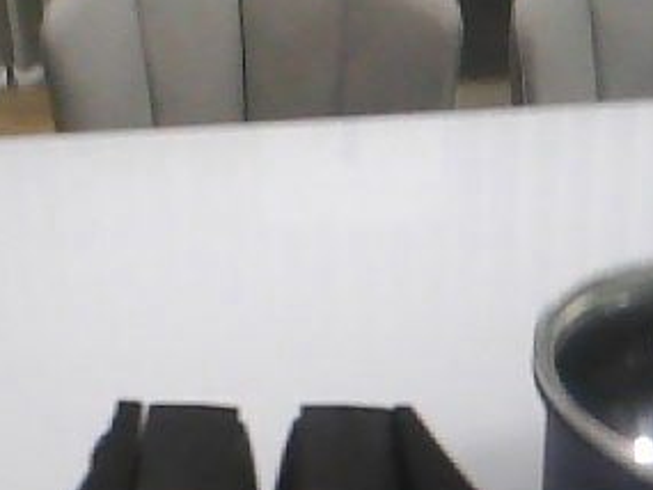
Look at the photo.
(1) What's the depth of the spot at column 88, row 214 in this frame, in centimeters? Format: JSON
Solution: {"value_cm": 73.7}
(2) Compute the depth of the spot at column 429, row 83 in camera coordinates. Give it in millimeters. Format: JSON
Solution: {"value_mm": 1298}
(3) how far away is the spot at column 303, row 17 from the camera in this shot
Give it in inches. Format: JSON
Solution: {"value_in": 53.4}
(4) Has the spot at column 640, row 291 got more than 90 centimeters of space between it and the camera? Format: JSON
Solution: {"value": false}
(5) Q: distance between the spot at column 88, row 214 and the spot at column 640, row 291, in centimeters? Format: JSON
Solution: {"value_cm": 42.3}
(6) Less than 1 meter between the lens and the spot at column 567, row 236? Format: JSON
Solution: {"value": true}
